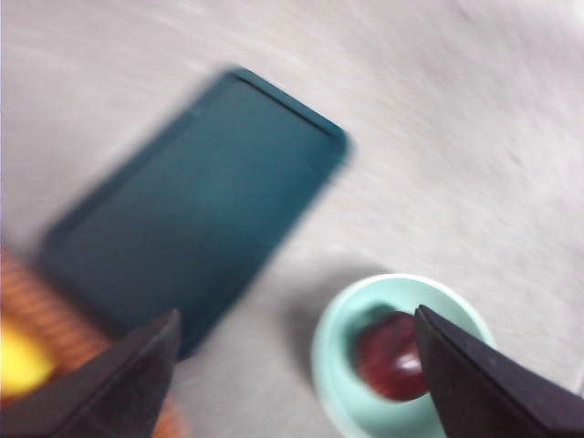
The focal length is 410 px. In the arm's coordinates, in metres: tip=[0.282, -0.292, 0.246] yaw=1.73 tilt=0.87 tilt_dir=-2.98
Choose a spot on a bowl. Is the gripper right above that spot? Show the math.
Bowl: pixel (361, 414)
Spot straight below the gripper: (302, 399)
Offset right in the picture ≈ 0.045 m
Offset up in the picture ≈ -0.010 m
Picture right, in the arm's axes = (cos(yaw), sin(yaw)) = (cos(1.73), sin(1.73)) = (-0.159, 0.987)
Picture up, in the arm's axes = (-sin(yaw), cos(yaw)) = (-0.987, -0.159)
Move = offset right · picture right + offset up · picture up = 0.045 · (-0.159, 0.987) + (-0.010) · (-0.987, -0.159) = (0.003, 0.046) m
Goal = tip + move = (0.282, -0.292) + (0.003, 0.046) = (0.285, -0.246) m
Distance to move = √(0.003² + 0.046²) = 0.046 m
Lined up (within 0.02 m)? 0.046 ≥ 0.02, so no
